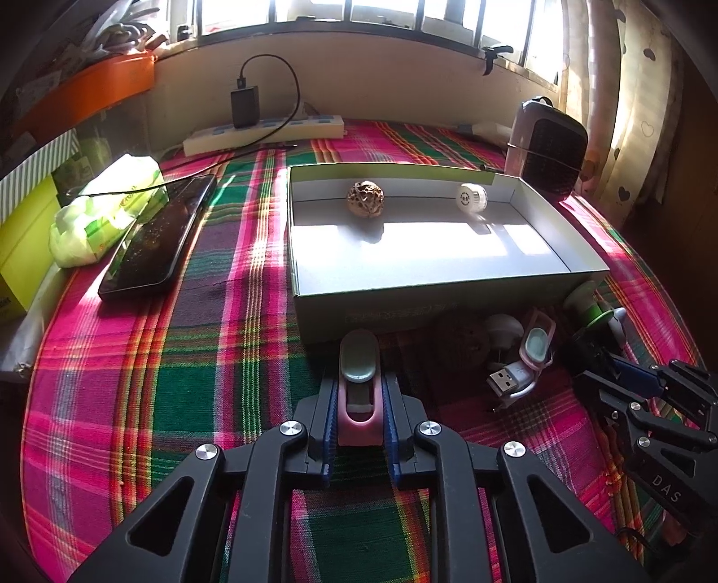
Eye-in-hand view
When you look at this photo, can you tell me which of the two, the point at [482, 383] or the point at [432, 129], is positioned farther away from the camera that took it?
the point at [432, 129]
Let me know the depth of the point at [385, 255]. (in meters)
Approximately 0.187 m.
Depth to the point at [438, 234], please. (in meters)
About 0.209 m.
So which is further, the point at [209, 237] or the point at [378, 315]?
Probably the point at [209, 237].
